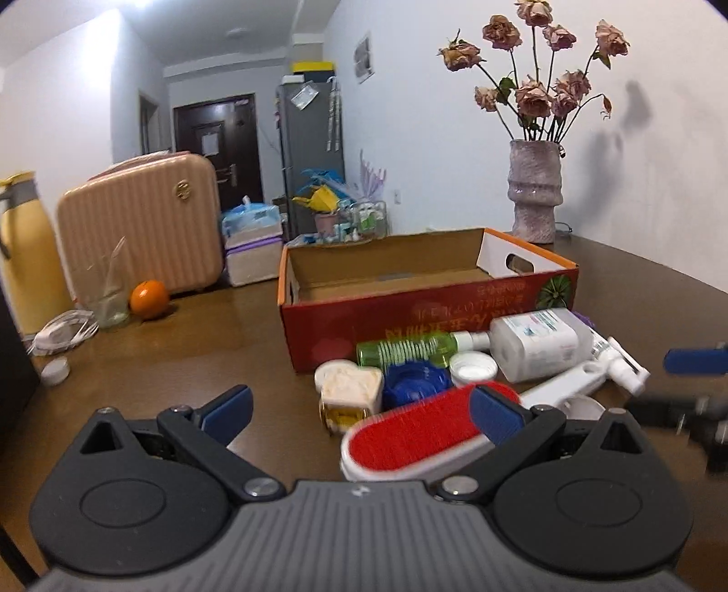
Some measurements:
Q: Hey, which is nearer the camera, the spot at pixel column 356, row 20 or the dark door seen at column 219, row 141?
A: The spot at pixel column 356, row 20.
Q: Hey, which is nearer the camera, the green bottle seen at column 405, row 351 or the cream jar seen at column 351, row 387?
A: The cream jar.
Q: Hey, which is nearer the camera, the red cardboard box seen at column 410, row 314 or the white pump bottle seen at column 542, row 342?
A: The white pump bottle.
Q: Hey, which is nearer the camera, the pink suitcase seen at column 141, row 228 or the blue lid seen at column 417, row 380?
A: The blue lid.
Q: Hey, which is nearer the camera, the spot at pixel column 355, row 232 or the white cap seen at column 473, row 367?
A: The white cap seen at column 473, row 367.
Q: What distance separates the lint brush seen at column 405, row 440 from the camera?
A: 18.5 centimetres.
